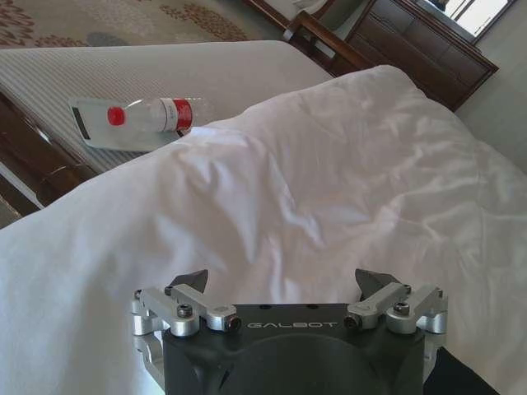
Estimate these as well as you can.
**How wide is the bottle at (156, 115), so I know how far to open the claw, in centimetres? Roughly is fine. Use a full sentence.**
Side to side, the width of the bottle at (156, 115) is about 6 cm.

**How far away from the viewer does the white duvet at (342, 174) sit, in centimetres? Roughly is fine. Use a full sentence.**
The photo places the white duvet at (342, 174) at a depth of 53 cm.

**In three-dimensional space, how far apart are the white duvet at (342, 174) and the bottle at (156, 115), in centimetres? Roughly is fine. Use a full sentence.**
A straight line from the white duvet at (342, 174) to the bottle at (156, 115) would be 35 cm long.

